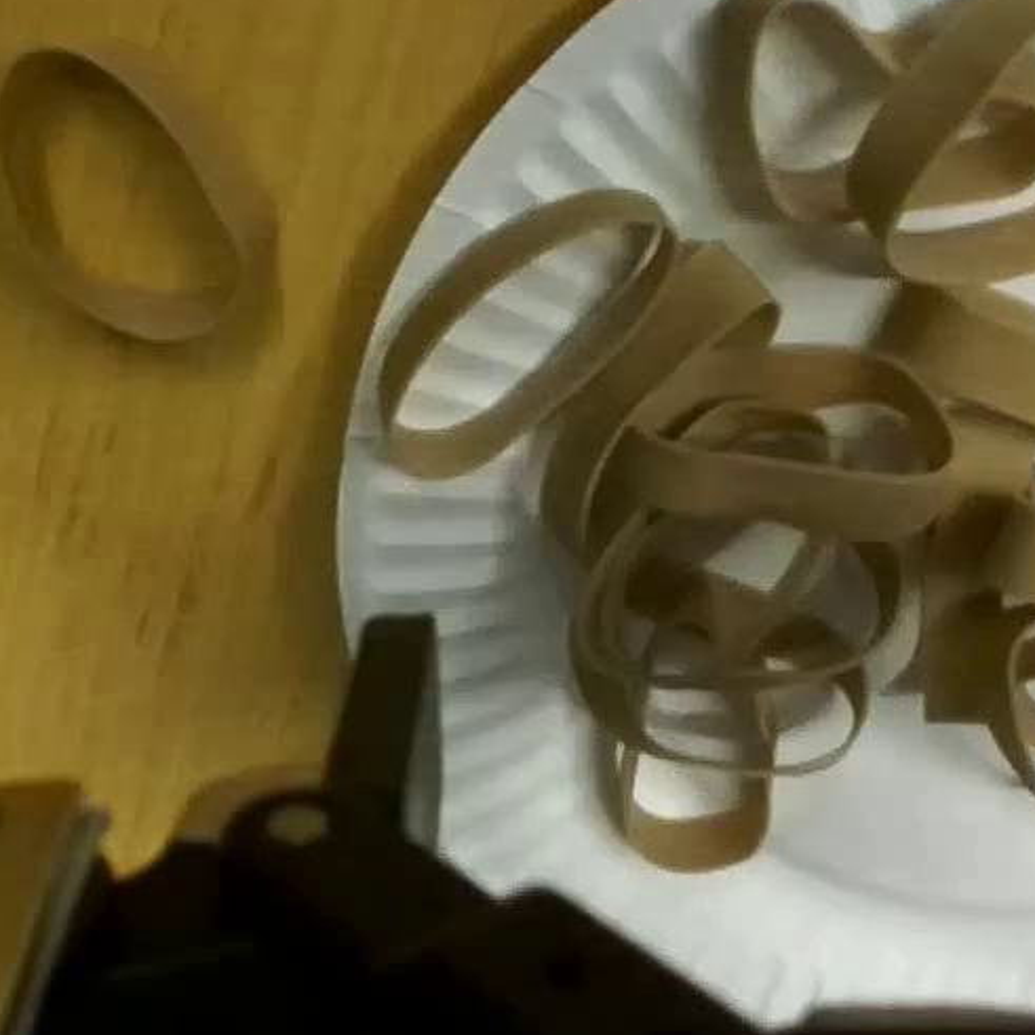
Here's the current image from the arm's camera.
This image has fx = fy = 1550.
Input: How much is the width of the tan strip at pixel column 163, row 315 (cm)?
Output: 4.8 cm
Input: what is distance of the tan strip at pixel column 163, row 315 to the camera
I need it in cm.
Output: 25.3 cm
